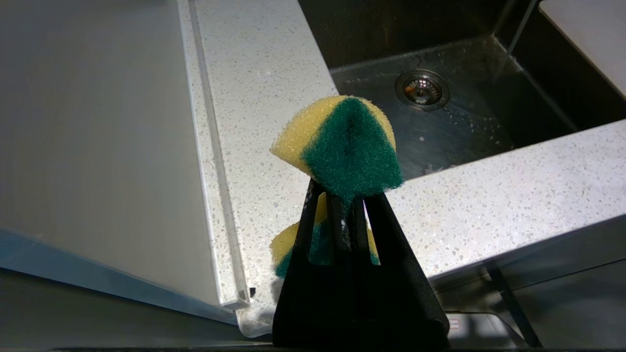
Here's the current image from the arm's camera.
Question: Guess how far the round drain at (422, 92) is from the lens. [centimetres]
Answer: About 70 cm.

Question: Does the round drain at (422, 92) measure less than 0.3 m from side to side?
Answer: Yes.

